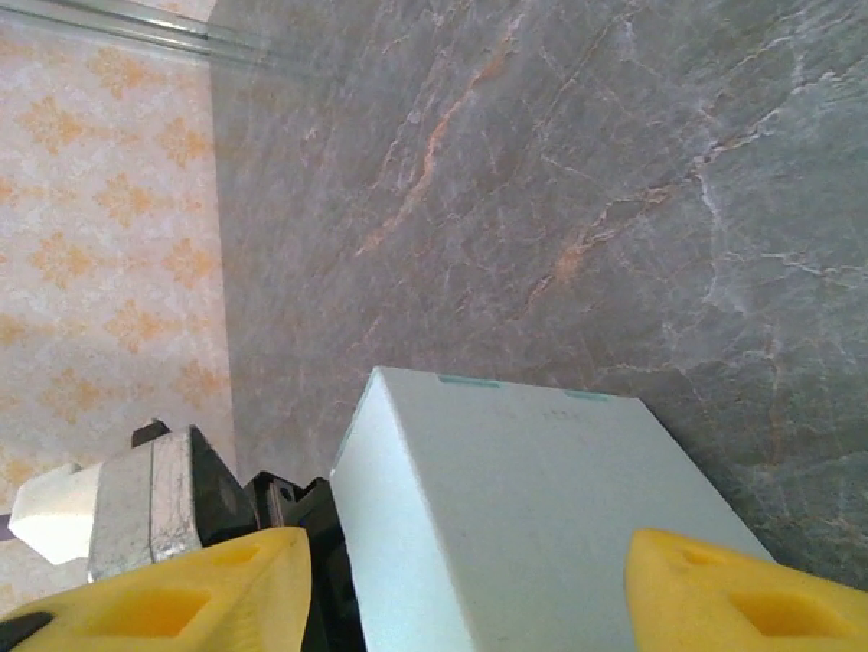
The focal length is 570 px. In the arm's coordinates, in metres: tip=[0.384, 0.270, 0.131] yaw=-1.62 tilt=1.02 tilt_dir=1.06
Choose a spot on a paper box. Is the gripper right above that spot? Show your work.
Paper box: pixel (519, 491)
Going straight down, the gripper lands at: (795, 452)
Offset right in the picture ~ -0.019 m
Offset up in the picture ~ 0.000 m
Picture right, in the arm's axes = (cos(yaw), sin(yaw)) = (cos(-1.62), sin(-1.62)) = (-0.049, -0.999)
Picture up, in the arm's axes = (-sin(yaw), cos(yaw)) = (0.999, -0.049)
Move = offset right * picture right + offset up * picture up = -0.019 * (-0.049, -0.999) + 0.000 * (0.999, -0.049) = (0.001, 0.019) m
New position = tip + move = (0.384, 0.270) + (0.001, 0.019) = (0.385, 0.289) m
Distance to move = sqrt(0.001**2 + 0.019**2) = 0.019 m
Lined up (within 0.02 m)? 0.019 < 0.02, so yes
